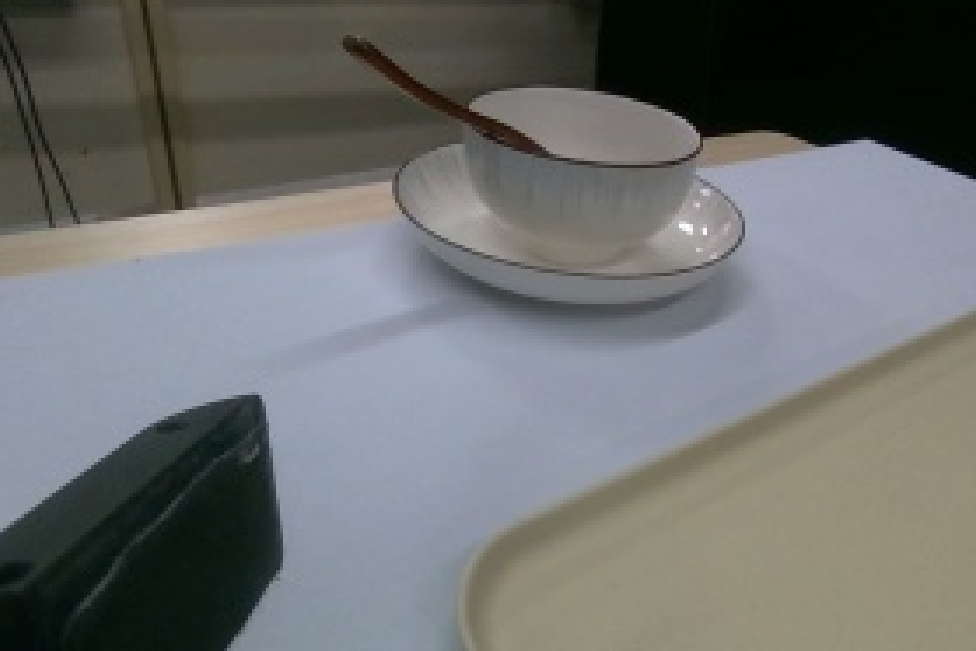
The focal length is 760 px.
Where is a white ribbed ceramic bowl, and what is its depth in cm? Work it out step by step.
Location: (589, 201)
Opposite edges: (466, 154), (685, 198)
Span in the image = sqrt((685 - 466)^2 + (198 - 154)^2) = 223 px
Actual span: about 10.2 cm
Depth = focal length * actual span / span in the image = 760 * 10.2 / 223 = 34.8 cm
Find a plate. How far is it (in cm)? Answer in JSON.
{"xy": [697, 243], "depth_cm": 40.7}
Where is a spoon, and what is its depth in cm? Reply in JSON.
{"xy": [494, 131], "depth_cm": 32.7}
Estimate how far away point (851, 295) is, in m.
0.41
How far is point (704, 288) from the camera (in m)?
0.40
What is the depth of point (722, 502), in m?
0.26
